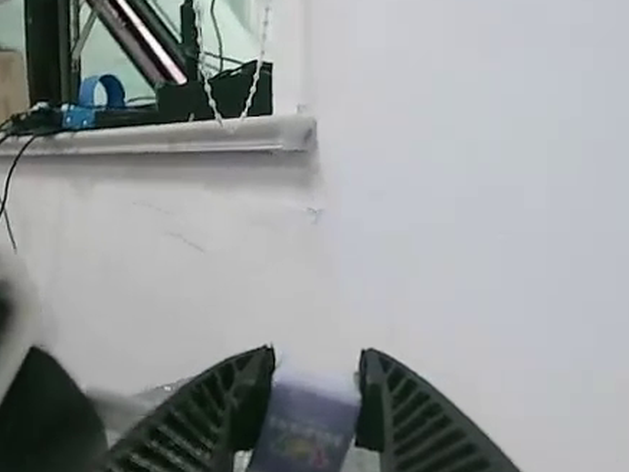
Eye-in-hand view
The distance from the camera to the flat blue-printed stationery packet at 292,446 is 11.9 centimetres.
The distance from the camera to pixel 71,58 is 115.0 centimetres.
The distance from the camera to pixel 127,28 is 107.5 centimetres.
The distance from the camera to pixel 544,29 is 40.7 centimetres.
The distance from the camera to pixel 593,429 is 40.4 centimetres.
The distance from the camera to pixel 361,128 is 52.7 centimetres.
